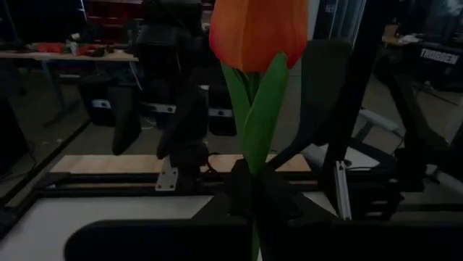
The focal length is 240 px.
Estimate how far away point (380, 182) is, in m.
0.64
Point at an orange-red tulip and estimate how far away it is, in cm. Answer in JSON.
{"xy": [257, 26], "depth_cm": 8.0}
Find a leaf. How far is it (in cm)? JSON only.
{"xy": [264, 112], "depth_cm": 8.7}
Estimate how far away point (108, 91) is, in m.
0.26
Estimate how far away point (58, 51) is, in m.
2.39
